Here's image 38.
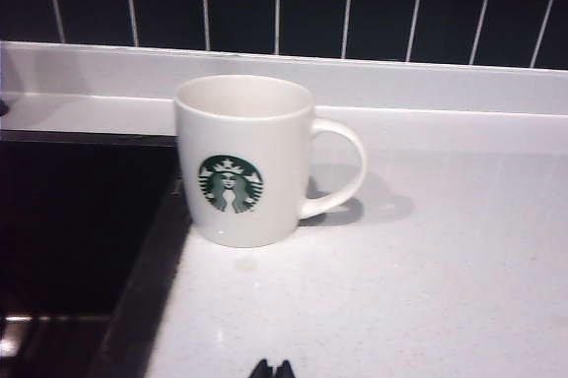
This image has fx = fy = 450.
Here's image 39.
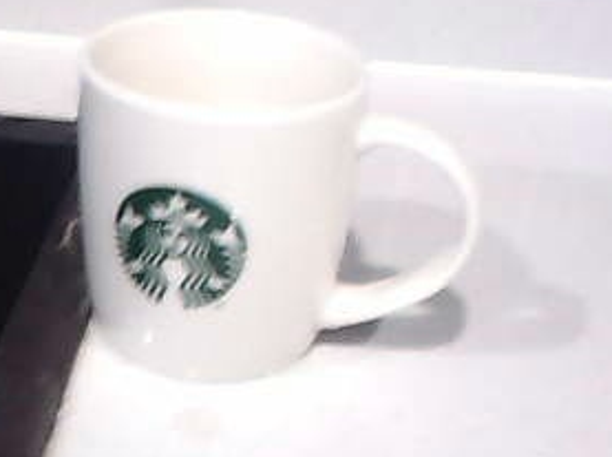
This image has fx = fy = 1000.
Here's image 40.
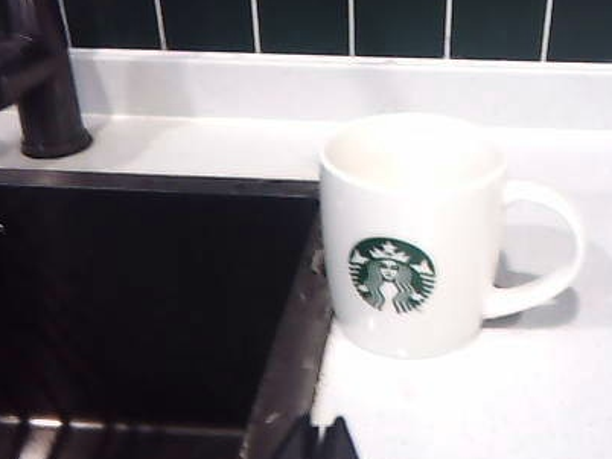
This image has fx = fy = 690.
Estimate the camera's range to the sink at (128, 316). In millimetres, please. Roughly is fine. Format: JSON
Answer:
{"answer_mm": 495}
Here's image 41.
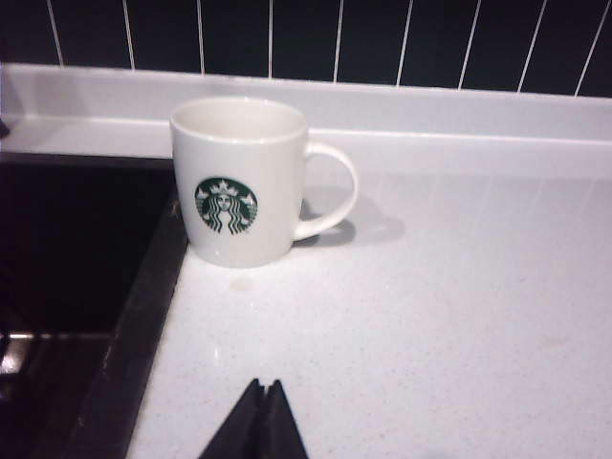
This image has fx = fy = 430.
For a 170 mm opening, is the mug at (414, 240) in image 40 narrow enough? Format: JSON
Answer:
{"answer": true}
